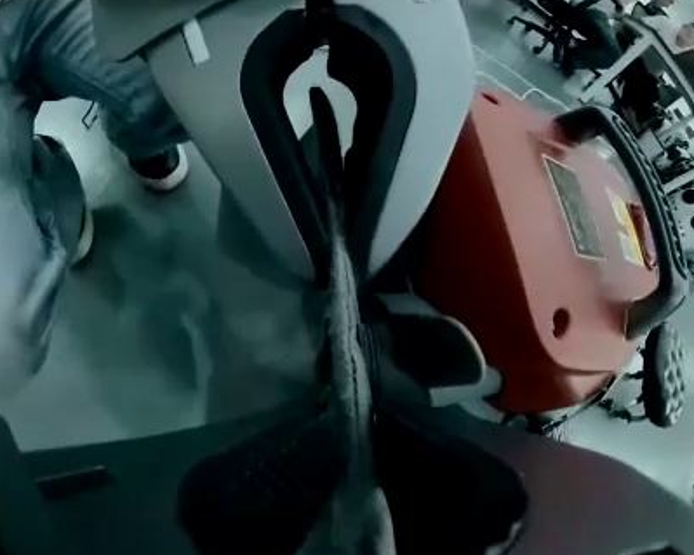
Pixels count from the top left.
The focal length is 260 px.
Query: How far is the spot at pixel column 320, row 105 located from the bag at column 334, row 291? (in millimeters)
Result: 80 millimetres
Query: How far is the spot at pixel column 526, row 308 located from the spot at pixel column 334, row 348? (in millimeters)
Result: 73 millimetres
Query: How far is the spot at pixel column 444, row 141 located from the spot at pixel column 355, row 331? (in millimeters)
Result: 77 millimetres
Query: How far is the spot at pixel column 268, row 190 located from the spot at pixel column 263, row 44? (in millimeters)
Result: 43 millimetres
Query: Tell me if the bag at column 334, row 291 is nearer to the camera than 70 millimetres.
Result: no
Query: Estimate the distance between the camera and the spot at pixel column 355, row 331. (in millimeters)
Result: 105 millimetres
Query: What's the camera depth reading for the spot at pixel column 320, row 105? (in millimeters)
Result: 101 millimetres
